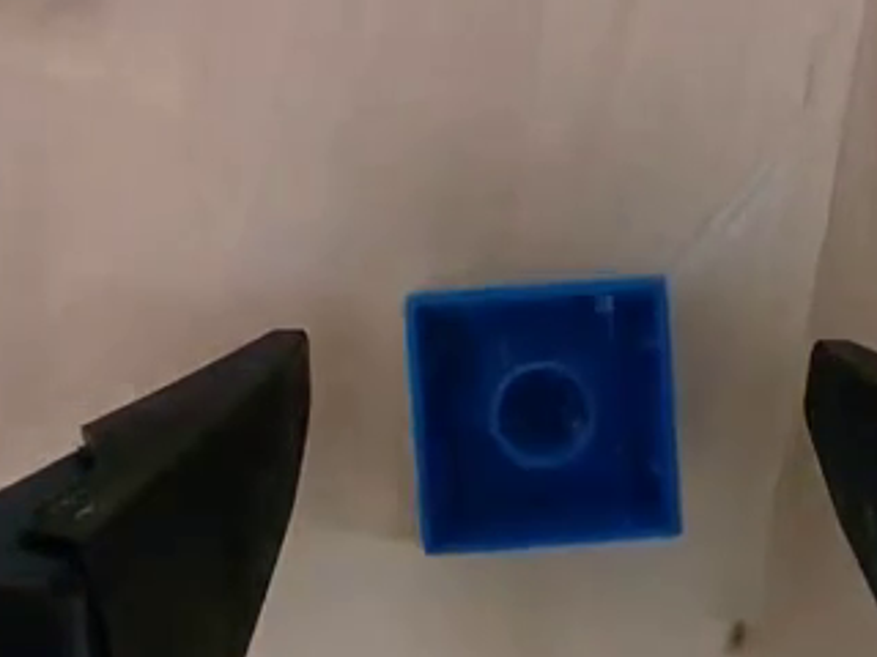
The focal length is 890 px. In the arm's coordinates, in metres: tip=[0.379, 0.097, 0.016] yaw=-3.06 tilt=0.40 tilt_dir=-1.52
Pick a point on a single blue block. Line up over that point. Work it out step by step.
Single blue block: at (541, 414)
Spot straight below the gripper: (574, 382)
Gap right in the image ≈ -0.004 m
Gap up in the image ≈ -0.004 m
Image right, in the arm's axes = (cos(yaw), sin(yaw)) = (cos(-3.06), sin(-3.06)) = (-0.997, -0.082)
Image up, in the arm's axes = (-sin(yaw), cos(yaw)) = (0.082, -0.997)
Move = gap right · image right + gap up · image up = -0.004 · (-0.997, -0.082) + (-0.004) · (0.082, -0.997) = (0.004, 0.004) m
New position = tip + move = (0.379, 0.097) + (0.004, 0.004) = (0.383, 0.101) m
Length of the move = √(0.004² + 0.004²) = 0.006 m
Lined up before moving (within 0.02 m)? 0.006 < 0.02, so yes
